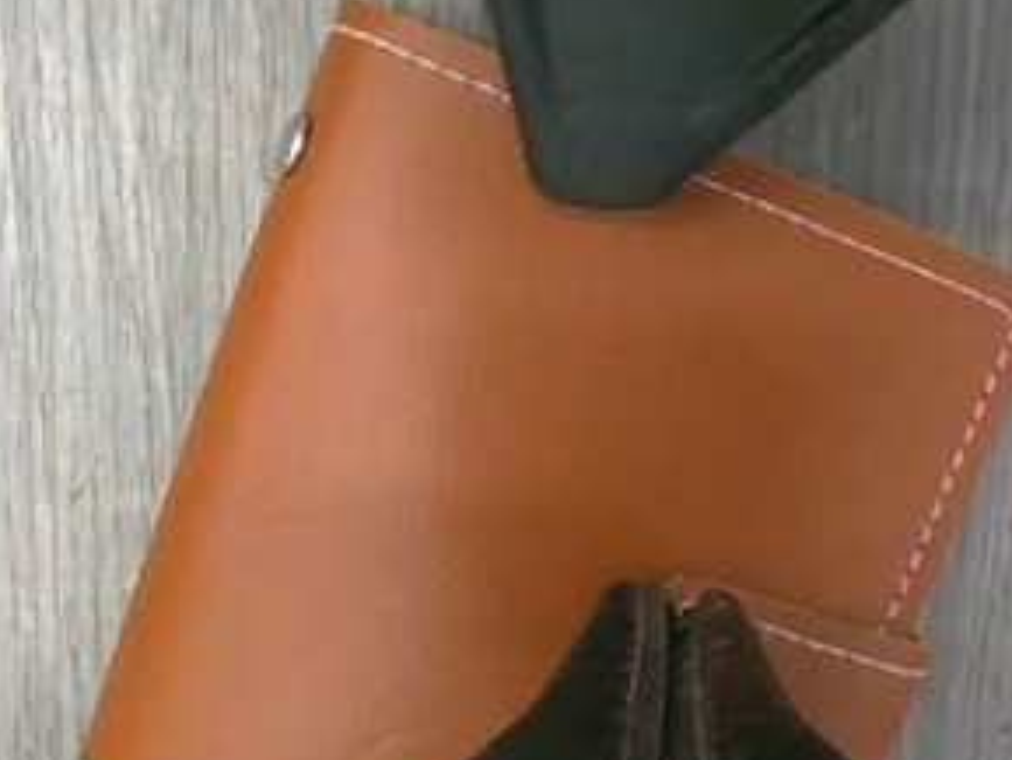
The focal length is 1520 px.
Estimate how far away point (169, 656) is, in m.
0.152
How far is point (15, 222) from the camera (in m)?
0.158
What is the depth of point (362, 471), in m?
0.149
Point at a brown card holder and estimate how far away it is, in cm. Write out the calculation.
Pixel: (551, 401)
Edges: (193, 427), (918, 677)
Apparent size = √((918 - 193)² + (677 - 427)²) = 767 px
Physical size ≈ 7.8 cm
Distance = focal length · physical size / apparent size = 1520 · 7.8 / 767 = 15.5 cm
